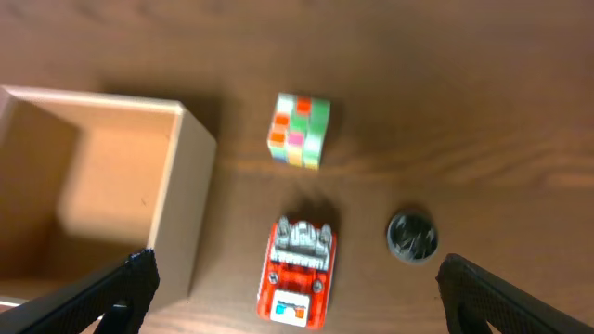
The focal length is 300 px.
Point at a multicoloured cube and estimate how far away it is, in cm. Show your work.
Position in the image: (302, 114)
Opposite edges: (290, 163), (305, 97)
Apparent size = √((305 − 290)² + (163 − 97)²) = 68 px
True size ≈ 7.5 cm
Depth = focal length × true size / apparent size = 300 × 7.5 / 68 = 33.1 cm
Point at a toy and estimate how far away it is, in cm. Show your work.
Position in the image: (295, 282)
Opposite edges: (264, 267), (331, 279)
Apparent size = √((331 − 264)² + (279 − 267)²) = 68 px
True size ≈ 6.4 cm
Depth = focal length × true size / apparent size = 300 × 6.4 / 68 = 28.2 cm
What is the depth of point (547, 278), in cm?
31.3
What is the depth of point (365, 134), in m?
0.36
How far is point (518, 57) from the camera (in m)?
0.38
